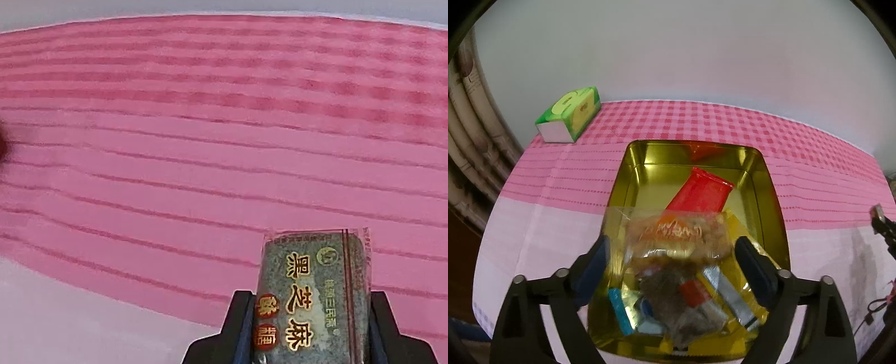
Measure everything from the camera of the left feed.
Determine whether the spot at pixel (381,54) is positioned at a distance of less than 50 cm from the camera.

yes

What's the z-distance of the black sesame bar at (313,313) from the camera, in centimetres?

10.5 cm

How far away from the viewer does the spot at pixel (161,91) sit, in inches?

12.3 in

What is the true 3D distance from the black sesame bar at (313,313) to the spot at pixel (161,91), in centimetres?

24.2 cm

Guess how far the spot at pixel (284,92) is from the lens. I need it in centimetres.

28.5 cm

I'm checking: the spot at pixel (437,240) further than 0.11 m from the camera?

yes

